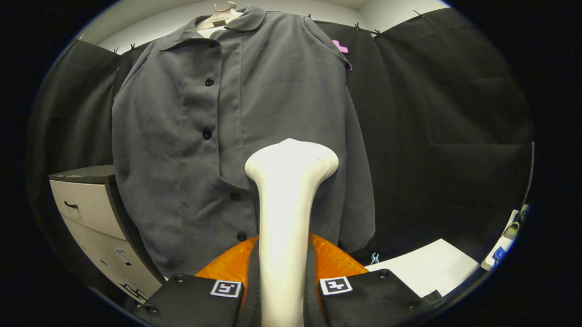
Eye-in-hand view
Operator: Quick one: the point at <182, 152> nearer the lens than the point at <413, 232>?
[1] Yes
[2] No
Robot: [1] Yes
Operator: How far away does the point at <264, 244> sit from the point where this was shot?
[1] 7.4 centimeters
[2] 3.5 centimeters
[3] 10.6 centimeters
[4] 5.1 centimeters
Robot: [3] 10.6 centimeters
Operator: How far is the point at <212, 131> to the point at <413, 232>?
[1] 37.2 centimeters
[2] 131.6 centimeters
[3] 70.0 centimeters
[4] 247.6 centimeters
Robot: [2] 131.6 centimeters
Operator: Length of the straight line joining the point at <223, 42> and the point at <173, 163>?
[1] 9.6 centimeters
[2] 5.9 centimeters
[3] 15.9 centimeters
[4] 26.1 centimeters
Robot: [4] 26.1 centimeters
Operator: Check whether the distance from the camera to the point at <173, 163> exceeds 51 centimeters.
[1] No
[2] Yes
Robot: [1] No
Operator: depth of the point at <319, 208>
[1] 15.3 centimeters
[2] 23.9 centimeters
[3] 58.4 centimeters
[4] 37.4 centimeters
Robot: [2] 23.9 centimeters
Operator: How far away does the point at <212, 131> sit from the point where this was shot?
[1] 23.6 centimeters
[2] 43.1 centimeters
Robot: [1] 23.6 centimeters
Operator: Work out how far the point at <223, 42> is from the camera's viewpoint.
[1] 90.5 centimeters
[2] 45.6 centimeters
[3] 22.9 centimeters
[4] 179.9 centimeters
Robot: [3] 22.9 centimeters
